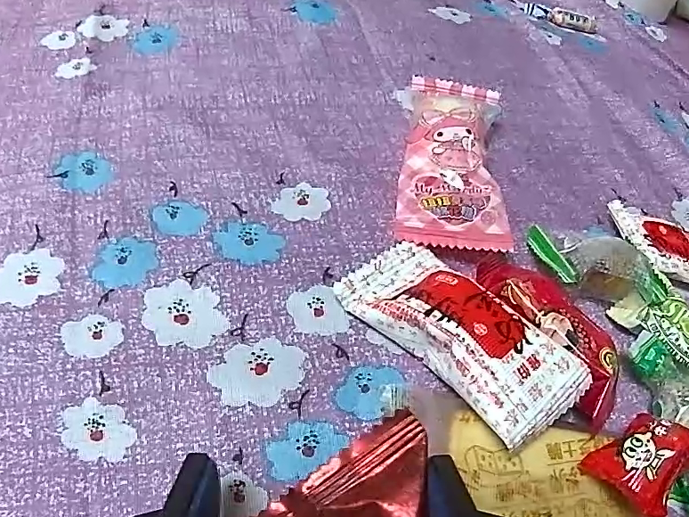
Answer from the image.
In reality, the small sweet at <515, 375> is 3 centimetres wide.
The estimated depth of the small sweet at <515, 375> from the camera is 14 centimetres.
